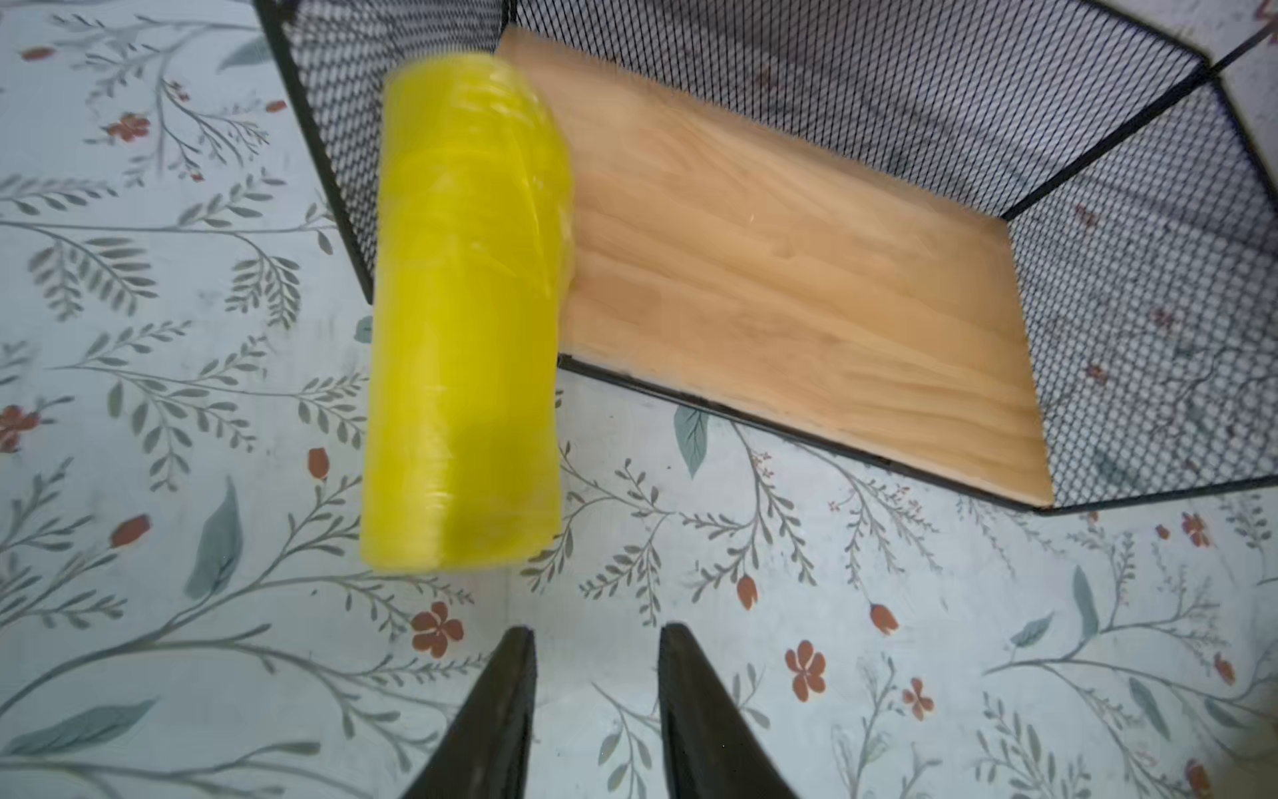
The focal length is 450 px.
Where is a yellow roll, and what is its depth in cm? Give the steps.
Pixel: (463, 311)
Edge pixels: (375, 310), (557, 317)
Size in pixels = sqrt((557 - 375)^2 + (317 - 310)^2) = 182 px
True size: about 4.5 cm
Depth = focal length * true size / size in pixels = 450 * 4.5 / 182 = 11.1 cm
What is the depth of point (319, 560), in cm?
13.4
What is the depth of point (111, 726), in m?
0.113
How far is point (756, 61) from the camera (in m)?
0.266
